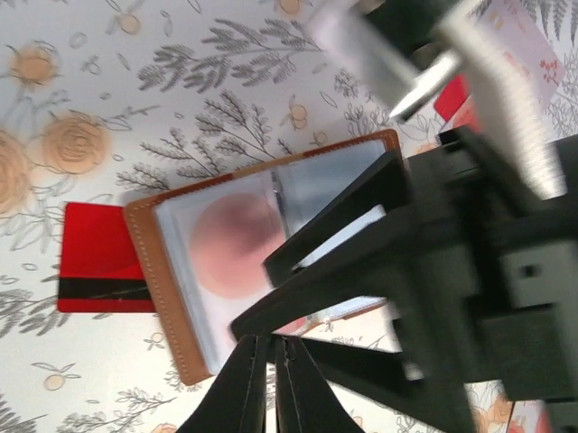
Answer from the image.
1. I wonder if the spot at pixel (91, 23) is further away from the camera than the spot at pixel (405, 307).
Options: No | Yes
Yes
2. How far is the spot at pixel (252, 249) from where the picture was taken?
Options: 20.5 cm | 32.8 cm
20.5 cm
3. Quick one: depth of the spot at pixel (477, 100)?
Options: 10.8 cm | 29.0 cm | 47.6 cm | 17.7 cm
10.8 cm
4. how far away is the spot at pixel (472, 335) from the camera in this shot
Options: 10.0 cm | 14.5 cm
10.0 cm
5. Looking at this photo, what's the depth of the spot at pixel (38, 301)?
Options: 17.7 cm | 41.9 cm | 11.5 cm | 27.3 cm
17.7 cm
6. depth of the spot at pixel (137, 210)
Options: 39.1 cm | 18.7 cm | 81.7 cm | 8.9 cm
18.7 cm
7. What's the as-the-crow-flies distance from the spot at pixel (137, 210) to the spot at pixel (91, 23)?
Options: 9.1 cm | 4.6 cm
9.1 cm
